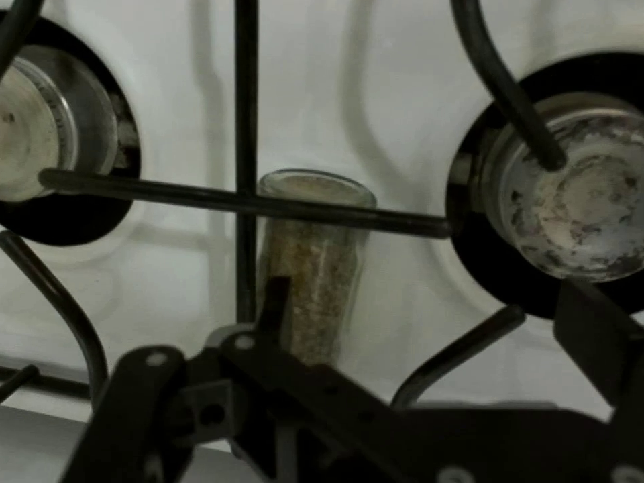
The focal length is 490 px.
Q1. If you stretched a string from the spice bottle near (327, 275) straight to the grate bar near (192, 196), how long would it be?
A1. 53 mm

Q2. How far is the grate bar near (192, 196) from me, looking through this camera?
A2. 155 mm

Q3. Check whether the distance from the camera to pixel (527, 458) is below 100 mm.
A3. yes

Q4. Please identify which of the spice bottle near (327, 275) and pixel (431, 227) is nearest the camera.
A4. pixel (431, 227)

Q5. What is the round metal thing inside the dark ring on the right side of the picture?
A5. It is a gas stove burner with a worn, stained top.

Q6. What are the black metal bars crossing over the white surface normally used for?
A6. Holding up pots and pans

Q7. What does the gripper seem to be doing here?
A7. It seems to be reaching for a glass jar lying under the bars of a stovetop, perhaps to pick it up.

